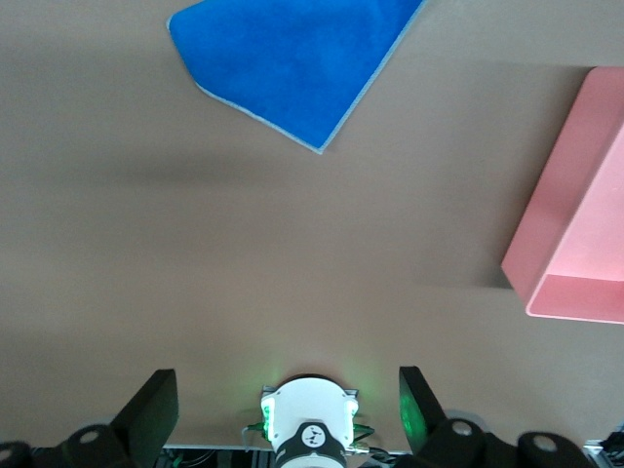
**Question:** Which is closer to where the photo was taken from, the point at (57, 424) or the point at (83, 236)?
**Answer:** the point at (83, 236)

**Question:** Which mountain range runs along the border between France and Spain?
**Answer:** The Pyrenees

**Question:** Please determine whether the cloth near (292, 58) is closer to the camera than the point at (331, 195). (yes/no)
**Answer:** yes

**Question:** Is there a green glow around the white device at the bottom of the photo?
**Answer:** Yes, green light glows around the white device.

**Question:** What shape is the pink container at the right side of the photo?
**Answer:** A rectangular box shape

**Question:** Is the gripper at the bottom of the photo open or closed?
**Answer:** It is open

